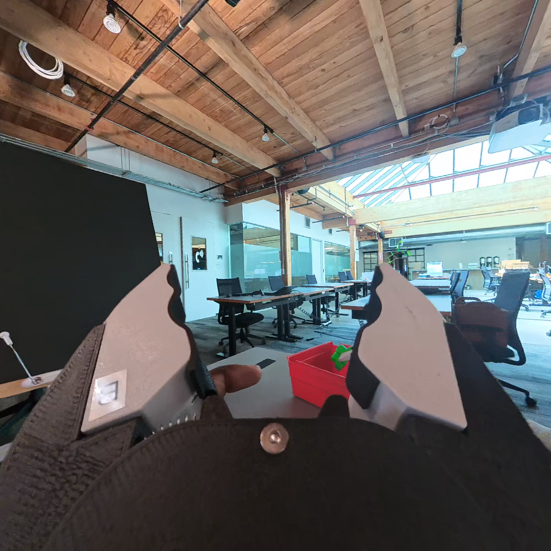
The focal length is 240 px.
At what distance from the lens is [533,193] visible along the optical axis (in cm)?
482.3

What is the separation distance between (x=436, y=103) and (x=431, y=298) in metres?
3.090

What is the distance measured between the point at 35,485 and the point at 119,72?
3.846m

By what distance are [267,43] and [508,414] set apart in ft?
11.396

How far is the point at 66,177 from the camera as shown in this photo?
52.0 cm

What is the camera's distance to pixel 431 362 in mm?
68

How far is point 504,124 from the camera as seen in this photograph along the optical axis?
266.0cm

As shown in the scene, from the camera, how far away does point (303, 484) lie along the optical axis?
4.3cm

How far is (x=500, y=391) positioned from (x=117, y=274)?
0.625 meters

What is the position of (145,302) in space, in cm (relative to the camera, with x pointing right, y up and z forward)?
(-5.1, -1.1, 9.3)

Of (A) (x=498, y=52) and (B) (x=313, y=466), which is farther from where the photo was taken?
(A) (x=498, y=52)

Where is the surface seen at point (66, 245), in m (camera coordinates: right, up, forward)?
(-0.420, 0.058, 0.476)

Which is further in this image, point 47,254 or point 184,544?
point 47,254

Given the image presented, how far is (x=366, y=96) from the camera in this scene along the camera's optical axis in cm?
326.7

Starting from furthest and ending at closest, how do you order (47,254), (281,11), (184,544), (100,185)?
(281,11)
(100,185)
(47,254)
(184,544)

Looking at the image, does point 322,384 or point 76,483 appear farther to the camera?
point 322,384

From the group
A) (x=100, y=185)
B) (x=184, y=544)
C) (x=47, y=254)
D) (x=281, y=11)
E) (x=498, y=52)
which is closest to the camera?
(x=184, y=544)

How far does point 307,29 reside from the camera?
2357 millimetres

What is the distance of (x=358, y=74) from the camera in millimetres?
2901

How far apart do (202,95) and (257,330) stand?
12.159 feet

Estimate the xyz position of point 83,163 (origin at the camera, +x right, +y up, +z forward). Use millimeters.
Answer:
(-3076, 1792, 3814)

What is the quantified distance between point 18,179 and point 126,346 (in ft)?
2.038

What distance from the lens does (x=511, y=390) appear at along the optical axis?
197.6cm
